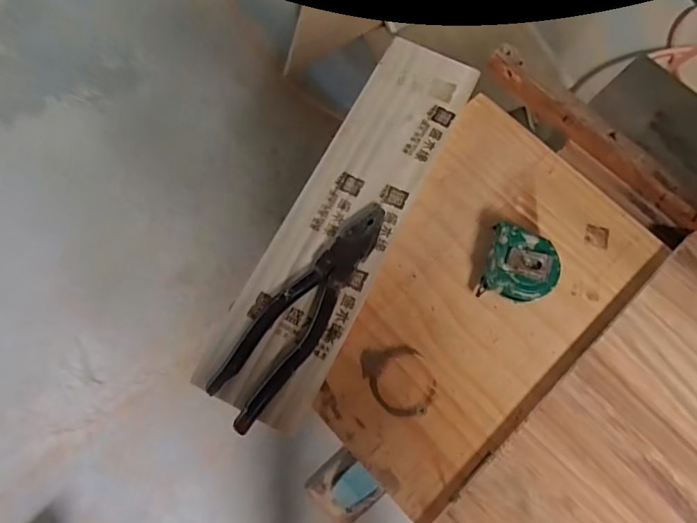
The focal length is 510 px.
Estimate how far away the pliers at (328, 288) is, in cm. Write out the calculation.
Edge pixels: (377, 239), (233, 423)
True size parallel to the image plane ≈ 18.3 cm
Size in the image = sqrt((377 - 233)^2 + (423 - 239)^2) = 234 px
Depth = focal length * true size / size in the image = 510 * 18.3 / 234 = 39.9 cm
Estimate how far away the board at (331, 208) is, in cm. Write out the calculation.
Edge pixels: (449, 57), (245, 434)
True size parallel to the image plane ≈ 36.8 cm
Size in the image = sqrt((449 - 245)^2 + (434 - 57)^2) = 429 px
Depth = focal length * true size / size in the image = 510 * 36.8 / 429 = 43.7 cm
